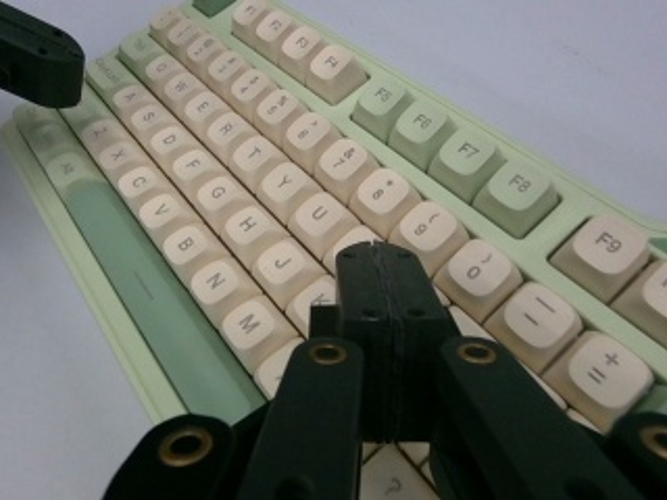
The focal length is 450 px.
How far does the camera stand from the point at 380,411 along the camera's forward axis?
0.241ft

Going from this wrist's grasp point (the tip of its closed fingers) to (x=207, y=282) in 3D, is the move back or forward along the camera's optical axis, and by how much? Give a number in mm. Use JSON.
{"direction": "forward", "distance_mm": 27}

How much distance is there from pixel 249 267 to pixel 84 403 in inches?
3.03

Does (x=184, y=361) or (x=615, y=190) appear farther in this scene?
(x=615, y=190)

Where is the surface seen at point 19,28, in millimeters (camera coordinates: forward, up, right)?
(153, 76, -107)

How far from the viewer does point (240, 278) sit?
0.455ft

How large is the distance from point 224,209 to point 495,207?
8.6 cm

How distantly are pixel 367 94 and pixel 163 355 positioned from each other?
109 mm

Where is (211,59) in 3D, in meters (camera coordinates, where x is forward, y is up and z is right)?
(0.194, 0.082, -0.053)

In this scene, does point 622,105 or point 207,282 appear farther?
point 622,105

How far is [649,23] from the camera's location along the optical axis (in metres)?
0.210

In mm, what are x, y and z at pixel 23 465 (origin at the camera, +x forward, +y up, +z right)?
(147, -71, -102)

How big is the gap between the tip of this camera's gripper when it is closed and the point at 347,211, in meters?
0.036

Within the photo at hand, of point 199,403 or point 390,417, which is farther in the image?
point 199,403

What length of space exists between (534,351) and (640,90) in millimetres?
146

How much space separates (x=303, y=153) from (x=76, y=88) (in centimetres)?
8.7

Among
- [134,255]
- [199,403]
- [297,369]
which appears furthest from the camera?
[134,255]

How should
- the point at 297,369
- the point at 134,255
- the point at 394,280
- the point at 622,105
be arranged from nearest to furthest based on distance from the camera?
the point at 297,369 → the point at 394,280 → the point at 134,255 → the point at 622,105

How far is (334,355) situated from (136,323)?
0.096 m

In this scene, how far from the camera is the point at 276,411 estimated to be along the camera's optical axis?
56 mm

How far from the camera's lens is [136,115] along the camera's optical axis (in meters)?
0.185

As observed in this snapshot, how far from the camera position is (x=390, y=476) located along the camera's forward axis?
4.10 inches

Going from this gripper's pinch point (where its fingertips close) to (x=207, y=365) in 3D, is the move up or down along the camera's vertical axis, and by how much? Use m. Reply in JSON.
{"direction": "down", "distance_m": 0.026}

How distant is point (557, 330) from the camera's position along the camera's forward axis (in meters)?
0.110

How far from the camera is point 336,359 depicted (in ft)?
0.221

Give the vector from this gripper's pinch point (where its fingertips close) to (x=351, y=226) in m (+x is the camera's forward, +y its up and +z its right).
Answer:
(0.028, 0.014, -0.003)

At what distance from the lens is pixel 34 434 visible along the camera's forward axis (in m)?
0.152
